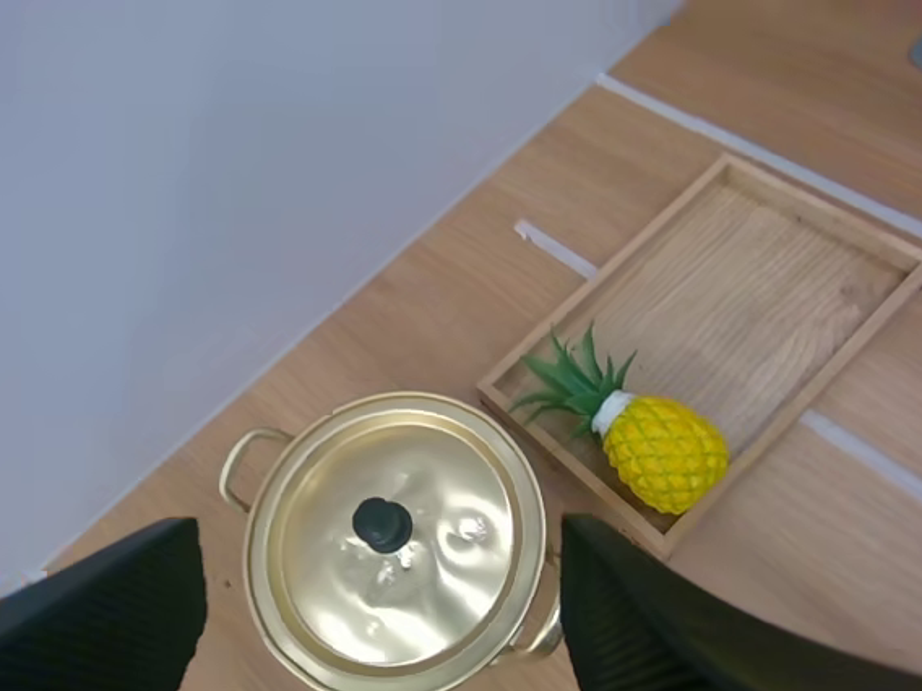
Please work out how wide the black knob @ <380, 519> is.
About 3.2 cm across.
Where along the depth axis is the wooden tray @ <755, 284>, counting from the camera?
About 43.4 cm from the camera.
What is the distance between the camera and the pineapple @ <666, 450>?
Close to 34.0 cm.
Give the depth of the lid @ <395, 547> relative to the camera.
Maybe 33.2 cm.
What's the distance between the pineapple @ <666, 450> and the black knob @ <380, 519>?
Looks like 15.6 cm.
